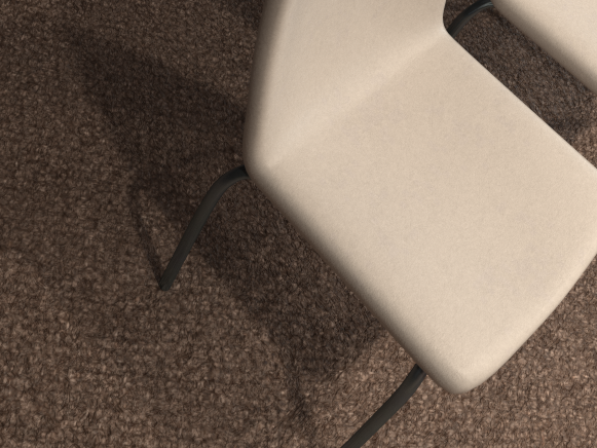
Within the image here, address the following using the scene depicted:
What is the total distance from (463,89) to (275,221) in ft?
1.67

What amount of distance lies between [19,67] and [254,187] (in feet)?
1.68

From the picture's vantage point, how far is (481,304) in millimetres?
1250

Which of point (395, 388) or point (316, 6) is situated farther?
point (395, 388)

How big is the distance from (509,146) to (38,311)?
82 cm

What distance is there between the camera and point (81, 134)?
173cm

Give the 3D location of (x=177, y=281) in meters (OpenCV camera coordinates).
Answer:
(-0.21, 0.10, 1.66)

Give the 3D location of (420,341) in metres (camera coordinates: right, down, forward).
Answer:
(0.16, 0.15, 1.20)

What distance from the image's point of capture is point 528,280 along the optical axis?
1.30 meters

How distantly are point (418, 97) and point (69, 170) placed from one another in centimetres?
69

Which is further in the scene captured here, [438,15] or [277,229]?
[277,229]

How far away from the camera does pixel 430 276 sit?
1.25 m

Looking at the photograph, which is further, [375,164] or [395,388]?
[395,388]

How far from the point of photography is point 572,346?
180 centimetres

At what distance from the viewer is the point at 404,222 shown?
1.28 m

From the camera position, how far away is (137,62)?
6.00 ft

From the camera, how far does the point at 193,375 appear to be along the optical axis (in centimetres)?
160

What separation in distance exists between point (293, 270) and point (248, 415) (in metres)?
0.27

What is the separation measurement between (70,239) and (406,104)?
655 mm

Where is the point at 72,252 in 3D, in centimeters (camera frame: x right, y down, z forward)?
(-39, 4, 163)

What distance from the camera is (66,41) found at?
71.2 inches

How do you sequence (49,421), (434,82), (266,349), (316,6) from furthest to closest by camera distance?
(266,349)
(49,421)
(434,82)
(316,6)

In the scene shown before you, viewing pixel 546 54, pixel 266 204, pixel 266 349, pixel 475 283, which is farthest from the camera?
pixel 546 54
